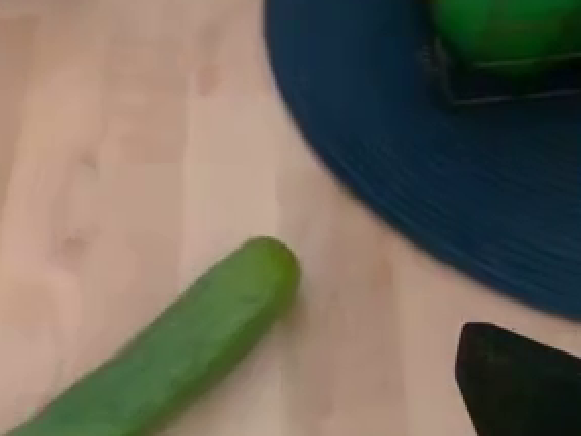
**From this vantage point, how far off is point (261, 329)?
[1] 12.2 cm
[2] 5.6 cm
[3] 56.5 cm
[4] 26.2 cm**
[4]

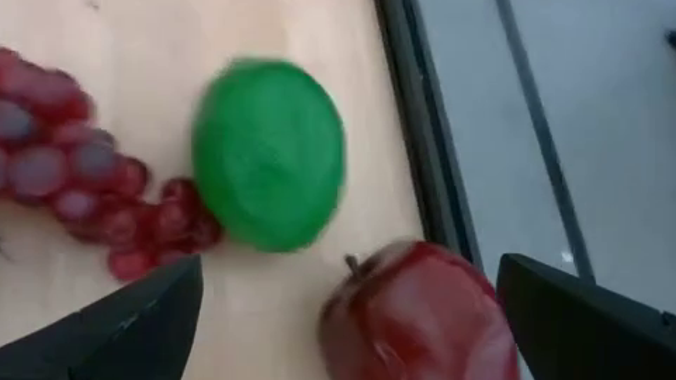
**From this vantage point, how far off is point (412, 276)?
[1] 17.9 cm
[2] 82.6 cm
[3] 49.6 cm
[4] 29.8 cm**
[1]

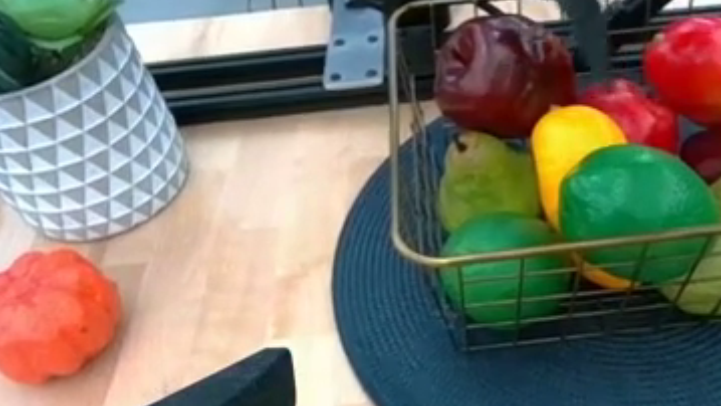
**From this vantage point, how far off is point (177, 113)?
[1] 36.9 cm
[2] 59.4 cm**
[2]

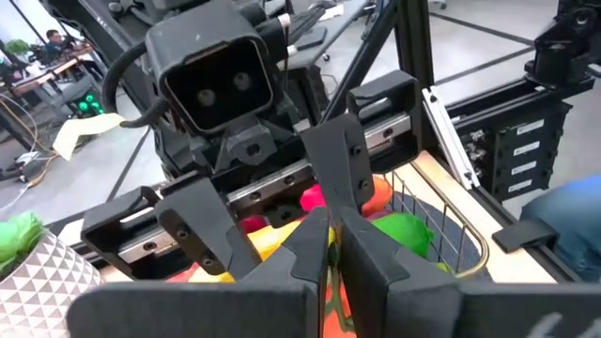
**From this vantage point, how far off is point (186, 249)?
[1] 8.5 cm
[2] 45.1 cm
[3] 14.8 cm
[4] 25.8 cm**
[3]

